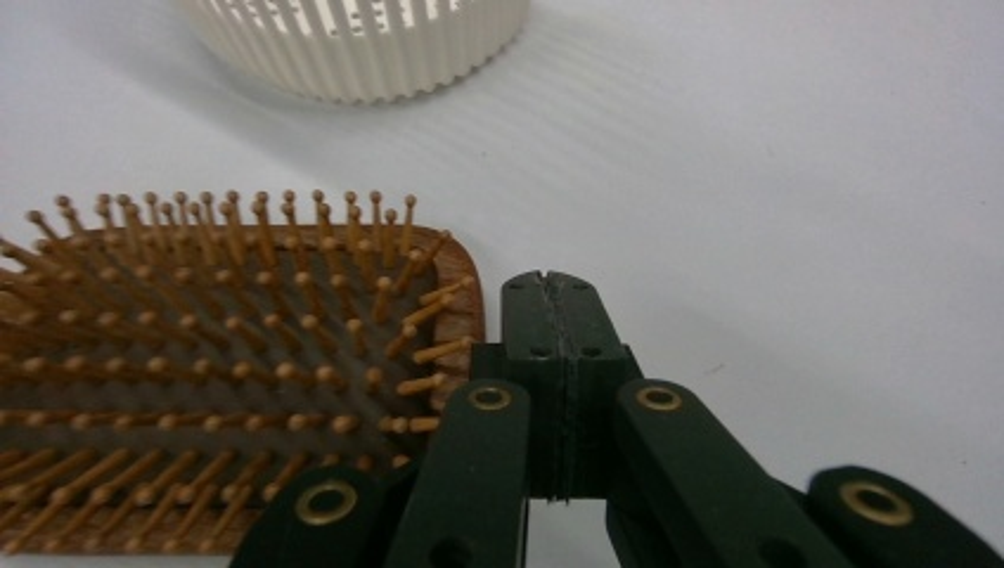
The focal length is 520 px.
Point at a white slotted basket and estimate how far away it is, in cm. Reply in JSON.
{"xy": [339, 50], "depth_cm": 15.8}
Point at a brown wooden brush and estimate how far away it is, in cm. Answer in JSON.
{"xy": [235, 346], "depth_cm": 9.8}
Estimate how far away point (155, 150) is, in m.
0.176
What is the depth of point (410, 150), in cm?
17.4
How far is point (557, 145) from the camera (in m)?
0.173
